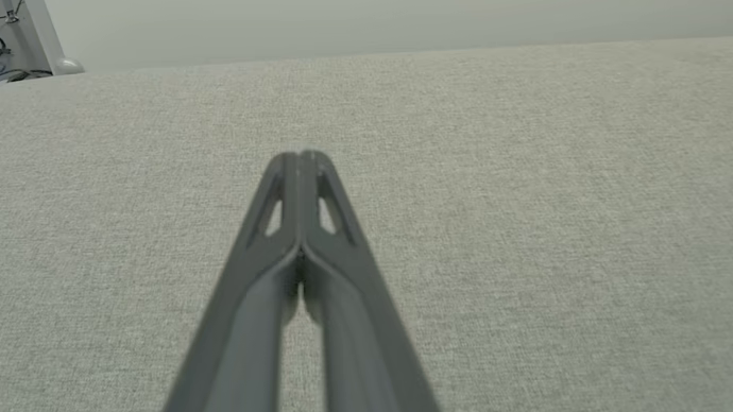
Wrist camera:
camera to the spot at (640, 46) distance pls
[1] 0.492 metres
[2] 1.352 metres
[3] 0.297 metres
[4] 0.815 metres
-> [1] 0.492 metres
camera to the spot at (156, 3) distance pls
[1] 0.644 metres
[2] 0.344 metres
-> [1] 0.644 metres
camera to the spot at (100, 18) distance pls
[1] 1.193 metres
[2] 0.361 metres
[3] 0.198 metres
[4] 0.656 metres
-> [4] 0.656 metres
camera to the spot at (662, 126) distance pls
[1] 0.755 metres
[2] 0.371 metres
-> [2] 0.371 metres
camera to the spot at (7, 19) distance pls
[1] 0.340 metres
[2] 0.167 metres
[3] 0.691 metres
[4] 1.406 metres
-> [4] 1.406 metres
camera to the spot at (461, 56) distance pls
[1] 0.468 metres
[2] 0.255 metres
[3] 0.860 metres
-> [1] 0.468 metres
